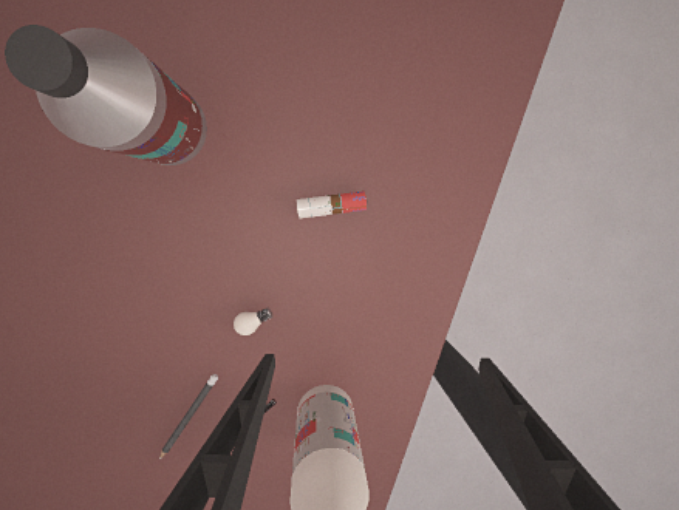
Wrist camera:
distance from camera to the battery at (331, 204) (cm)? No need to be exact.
34 centimeters
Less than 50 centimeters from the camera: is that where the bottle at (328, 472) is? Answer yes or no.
Yes
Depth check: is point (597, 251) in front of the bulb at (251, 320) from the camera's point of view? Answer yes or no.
No
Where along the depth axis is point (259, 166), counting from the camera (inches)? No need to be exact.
14 inches
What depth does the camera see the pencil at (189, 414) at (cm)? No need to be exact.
37 centimeters
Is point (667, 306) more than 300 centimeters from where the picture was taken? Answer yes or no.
No
